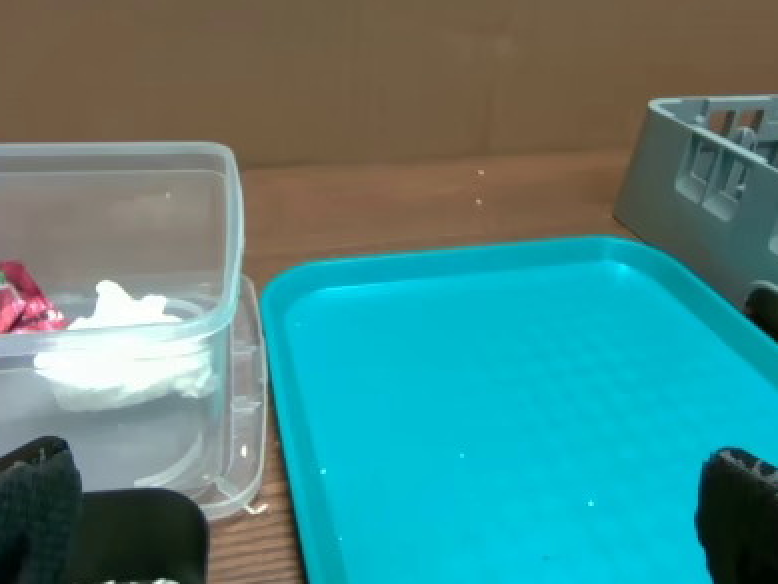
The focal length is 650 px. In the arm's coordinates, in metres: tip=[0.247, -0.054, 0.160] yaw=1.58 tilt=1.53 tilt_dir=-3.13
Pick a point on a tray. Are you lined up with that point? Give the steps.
Tray: pixel (521, 381)
Where the gripper would land if lowered straight down: below the picture
Offset right in the picture ≈ 0.087 m
Offset up in the picture ≈ 0.224 m
Picture right, in the arm's axes = (cos(yaw), sin(yaw)) = (cos(1.58), sin(1.58)) = (-0.009, 1.000)
Picture up, in the arm's axes = (-sin(yaw), cos(yaw)) = (-1.000, -0.009)
Move = offset right * picture right + offset up * picture up = 0.087 * (-0.009, 1.000) + 0.224 * (-1.000, -0.009) = (-0.225, 0.085) m
New position = tip + move = (0.247, -0.054) + (-0.225, 0.085) = (0.022, 0.031) m
Distance to move = sqrt((-0.225)^2 + 0.085^2) = 0.241 m
Lined up (within 0.02 m)? 0.241 >= 0.02, so no
